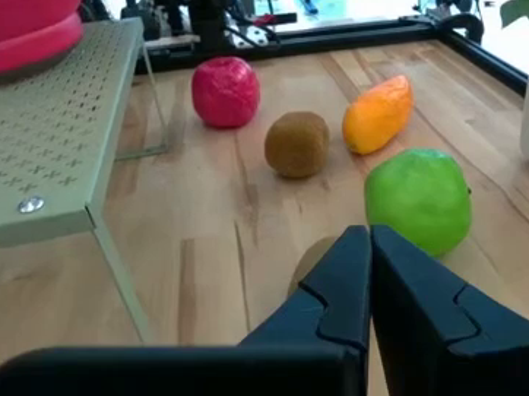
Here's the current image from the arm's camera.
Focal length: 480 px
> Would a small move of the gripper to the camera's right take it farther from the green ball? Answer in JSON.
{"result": "no"}
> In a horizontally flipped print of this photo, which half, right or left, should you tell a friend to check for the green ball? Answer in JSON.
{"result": "left"}
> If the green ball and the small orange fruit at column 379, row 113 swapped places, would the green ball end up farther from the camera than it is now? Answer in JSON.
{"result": "yes"}
